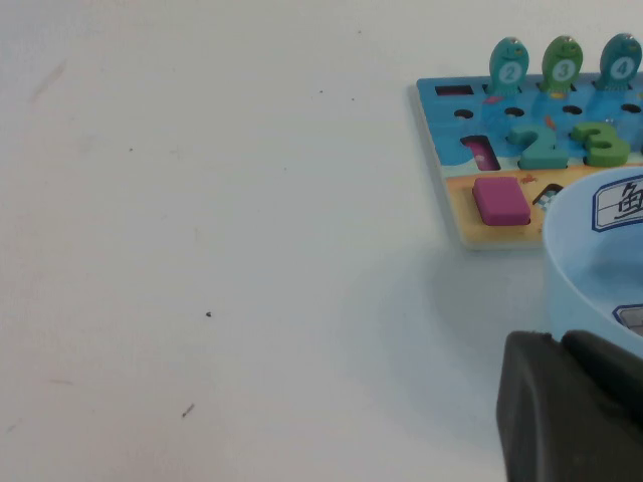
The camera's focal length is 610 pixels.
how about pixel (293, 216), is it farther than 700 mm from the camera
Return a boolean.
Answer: False
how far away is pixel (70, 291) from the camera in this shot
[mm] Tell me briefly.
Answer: The z-distance from the camera to pixel (70, 291) is 310 mm.
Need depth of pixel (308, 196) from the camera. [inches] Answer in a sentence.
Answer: From where the picture was taken, pixel (308, 196) is about 14.3 in away.
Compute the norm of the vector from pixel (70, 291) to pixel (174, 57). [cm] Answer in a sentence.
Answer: Measured point to point, pixel (70, 291) and pixel (174, 57) are 27.2 cm apart.
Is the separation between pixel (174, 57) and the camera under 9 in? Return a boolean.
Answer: False
